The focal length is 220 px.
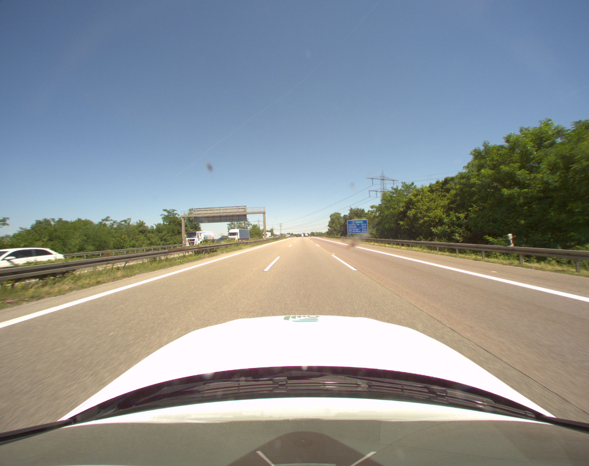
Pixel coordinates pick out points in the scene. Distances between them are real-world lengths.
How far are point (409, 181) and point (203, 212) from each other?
1706 inches

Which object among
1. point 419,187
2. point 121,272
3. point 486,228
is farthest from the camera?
point 419,187

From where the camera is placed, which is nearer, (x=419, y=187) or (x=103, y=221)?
(x=419, y=187)

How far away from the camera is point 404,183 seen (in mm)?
35594

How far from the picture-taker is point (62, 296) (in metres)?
5.88

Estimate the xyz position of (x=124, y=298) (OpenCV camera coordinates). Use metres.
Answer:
(-4.33, 1.65, 5.48)

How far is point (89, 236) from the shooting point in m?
31.3

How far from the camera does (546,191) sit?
13.2 meters

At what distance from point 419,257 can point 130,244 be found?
4267cm

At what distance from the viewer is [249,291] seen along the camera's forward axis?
19.2ft

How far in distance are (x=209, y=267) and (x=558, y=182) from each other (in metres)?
17.8

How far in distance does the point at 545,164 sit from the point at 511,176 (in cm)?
163

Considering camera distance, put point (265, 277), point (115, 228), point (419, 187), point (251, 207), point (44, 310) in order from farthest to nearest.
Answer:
point (251, 207) → point (115, 228) → point (419, 187) → point (265, 277) → point (44, 310)

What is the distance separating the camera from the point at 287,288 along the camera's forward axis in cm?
614

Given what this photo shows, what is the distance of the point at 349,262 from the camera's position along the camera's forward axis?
11342mm

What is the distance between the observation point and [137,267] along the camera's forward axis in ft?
33.7

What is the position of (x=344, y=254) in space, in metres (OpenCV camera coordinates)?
(3.18, 1.60, 15.43)

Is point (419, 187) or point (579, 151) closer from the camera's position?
point (579, 151)

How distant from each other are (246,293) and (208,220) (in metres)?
50.1

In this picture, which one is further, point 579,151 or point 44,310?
point 579,151

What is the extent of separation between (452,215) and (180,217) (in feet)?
200

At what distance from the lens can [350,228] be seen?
49.4 m

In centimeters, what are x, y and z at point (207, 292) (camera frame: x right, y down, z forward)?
(-241, 159, 581)
